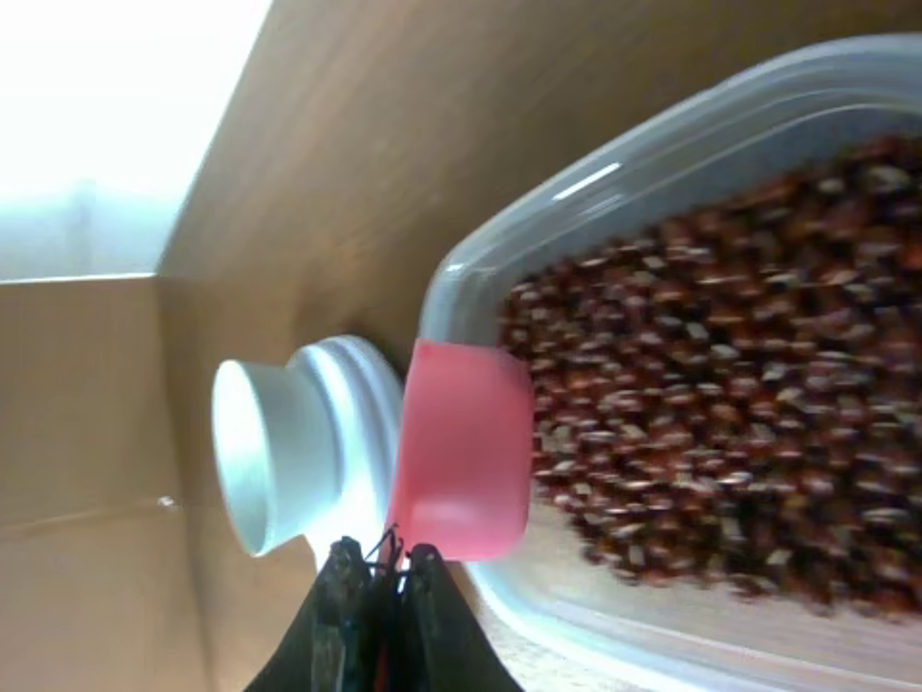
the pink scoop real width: 24 mm.
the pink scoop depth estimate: 108 mm.
